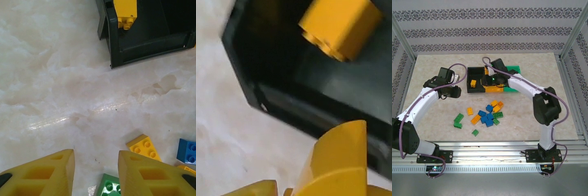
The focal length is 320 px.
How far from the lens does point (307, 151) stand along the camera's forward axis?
0.241 metres

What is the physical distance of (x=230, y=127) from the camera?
28.4 centimetres

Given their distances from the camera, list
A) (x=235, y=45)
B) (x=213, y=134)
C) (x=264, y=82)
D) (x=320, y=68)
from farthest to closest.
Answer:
(x=213, y=134), (x=320, y=68), (x=264, y=82), (x=235, y=45)

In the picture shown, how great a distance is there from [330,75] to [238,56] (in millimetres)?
73

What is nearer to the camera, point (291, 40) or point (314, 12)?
point (314, 12)

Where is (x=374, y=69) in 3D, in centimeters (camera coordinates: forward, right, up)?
(21.8, 5.5, 1.9)

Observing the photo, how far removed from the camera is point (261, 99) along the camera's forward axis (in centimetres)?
21.8

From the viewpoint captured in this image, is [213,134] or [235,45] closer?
[235,45]

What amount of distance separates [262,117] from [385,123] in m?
0.103

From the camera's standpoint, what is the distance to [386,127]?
20.3 cm

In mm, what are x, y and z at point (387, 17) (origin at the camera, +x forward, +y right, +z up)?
(216, 65, 56)

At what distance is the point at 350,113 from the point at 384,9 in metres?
0.076

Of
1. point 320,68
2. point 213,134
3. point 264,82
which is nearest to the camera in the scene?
point 264,82

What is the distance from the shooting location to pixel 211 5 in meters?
0.312

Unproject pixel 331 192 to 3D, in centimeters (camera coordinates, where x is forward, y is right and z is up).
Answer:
(6.5, 0.8, -1.9)

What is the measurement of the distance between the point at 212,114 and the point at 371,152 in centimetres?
16.8

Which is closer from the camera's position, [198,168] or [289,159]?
[289,159]

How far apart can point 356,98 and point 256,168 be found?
0.334 ft

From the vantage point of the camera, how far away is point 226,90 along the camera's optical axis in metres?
0.290

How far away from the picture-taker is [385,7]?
21.8 centimetres

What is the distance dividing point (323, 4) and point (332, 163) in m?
0.156

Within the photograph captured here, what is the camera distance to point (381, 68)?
0.216 m

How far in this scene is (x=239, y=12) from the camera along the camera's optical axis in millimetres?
186
